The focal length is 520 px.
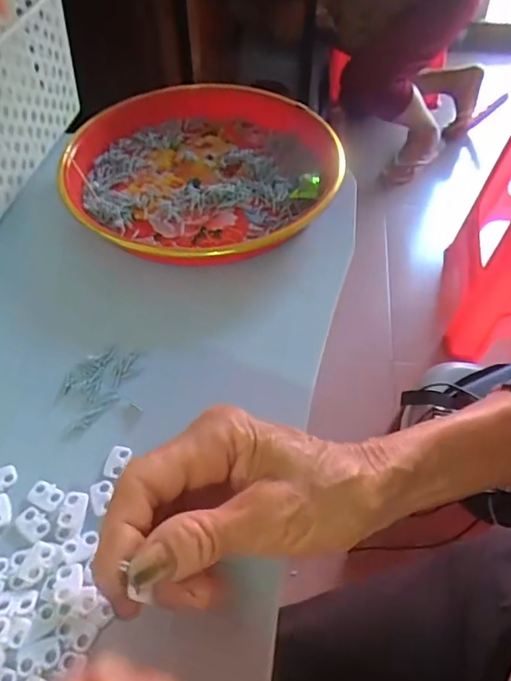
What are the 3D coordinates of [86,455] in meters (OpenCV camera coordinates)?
(-0.094, 0.063, 0.289)

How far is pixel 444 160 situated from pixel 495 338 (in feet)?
3.344

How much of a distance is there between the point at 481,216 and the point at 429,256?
0.760m

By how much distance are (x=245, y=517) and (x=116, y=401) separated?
14.1cm

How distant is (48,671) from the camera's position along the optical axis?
0.225 meters

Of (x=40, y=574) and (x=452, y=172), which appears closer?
(x=40, y=574)

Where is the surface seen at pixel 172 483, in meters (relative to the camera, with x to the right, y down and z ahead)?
(-0.033, 0.057, 0.209)

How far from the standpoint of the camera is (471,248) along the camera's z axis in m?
1.367

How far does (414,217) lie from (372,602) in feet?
5.613

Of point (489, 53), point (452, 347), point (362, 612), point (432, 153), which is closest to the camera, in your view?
point (362, 612)

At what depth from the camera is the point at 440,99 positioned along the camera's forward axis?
6.192ft

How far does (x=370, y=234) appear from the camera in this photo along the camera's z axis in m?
1.876

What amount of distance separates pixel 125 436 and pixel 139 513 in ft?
0.335

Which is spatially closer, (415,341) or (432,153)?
(432,153)

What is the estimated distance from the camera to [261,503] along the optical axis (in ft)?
0.656

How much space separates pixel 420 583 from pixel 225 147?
0.390 m

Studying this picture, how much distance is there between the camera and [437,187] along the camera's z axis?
1873mm

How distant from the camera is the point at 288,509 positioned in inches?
7.90

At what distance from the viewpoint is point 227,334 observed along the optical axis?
0.479m

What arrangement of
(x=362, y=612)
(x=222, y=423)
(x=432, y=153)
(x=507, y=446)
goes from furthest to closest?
(x=432, y=153) → (x=362, y=612) → (x=507, y=446) → (x=222, y=423)

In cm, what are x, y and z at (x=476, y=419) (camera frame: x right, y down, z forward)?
(11.3, 4.1, 26.7)

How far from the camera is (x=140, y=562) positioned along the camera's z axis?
0.609ft

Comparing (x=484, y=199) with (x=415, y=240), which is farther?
(x=415, y=240)
